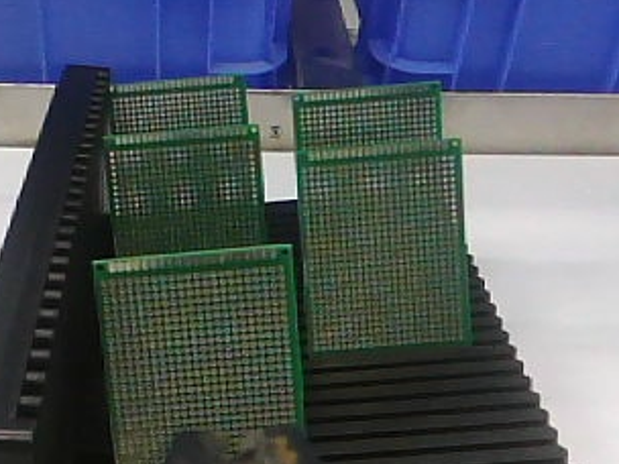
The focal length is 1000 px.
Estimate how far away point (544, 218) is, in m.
0.53
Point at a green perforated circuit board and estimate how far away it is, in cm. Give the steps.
Pixel: (198, 324)
Opposite edges: (106, 379), (300, 358)
Apparent span = √((300 - 106)² + (379 - 358)²) = 195 px
Physical span ≈ 6.0 cm
Distance = focal length × physical span / apparent span = 1000 × 6.0 / 195 = 30.8 cm
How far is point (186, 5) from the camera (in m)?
0.55
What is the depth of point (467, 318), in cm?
36.6
